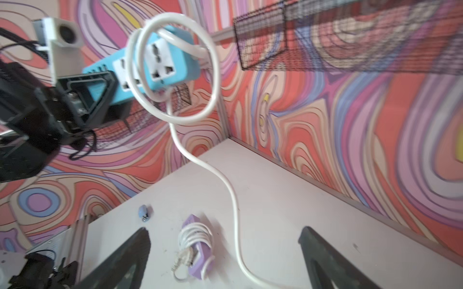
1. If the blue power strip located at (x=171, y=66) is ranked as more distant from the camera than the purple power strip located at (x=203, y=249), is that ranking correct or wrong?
wrong
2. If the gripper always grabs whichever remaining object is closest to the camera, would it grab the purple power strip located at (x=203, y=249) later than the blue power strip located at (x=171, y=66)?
yes
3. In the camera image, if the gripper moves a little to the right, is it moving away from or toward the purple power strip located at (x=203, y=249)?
away from
